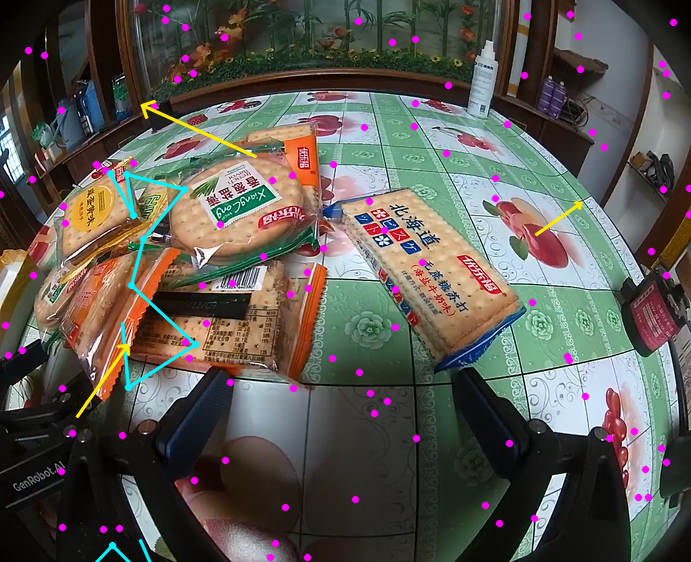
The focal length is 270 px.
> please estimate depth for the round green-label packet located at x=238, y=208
12.2 centimetres
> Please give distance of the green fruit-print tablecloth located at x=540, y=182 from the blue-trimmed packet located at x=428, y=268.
25.9 centimetres
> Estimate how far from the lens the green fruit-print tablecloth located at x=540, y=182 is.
23.7 centimetres
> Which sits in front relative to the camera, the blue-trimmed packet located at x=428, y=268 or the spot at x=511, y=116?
the blue-trimmed packet located at x=428, y=268
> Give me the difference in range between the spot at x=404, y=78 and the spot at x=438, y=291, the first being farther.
71.6 centimetres
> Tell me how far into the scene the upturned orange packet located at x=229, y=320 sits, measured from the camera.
10.8 centimetres
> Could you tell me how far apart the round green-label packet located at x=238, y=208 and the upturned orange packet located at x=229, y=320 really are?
5.6 centimetres
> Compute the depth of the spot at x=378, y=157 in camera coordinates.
23.7 centimetres
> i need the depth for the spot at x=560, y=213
20.1 centimetres
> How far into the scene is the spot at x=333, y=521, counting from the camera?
7.5 centimetres
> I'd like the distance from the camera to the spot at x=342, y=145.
25.4 centimetres
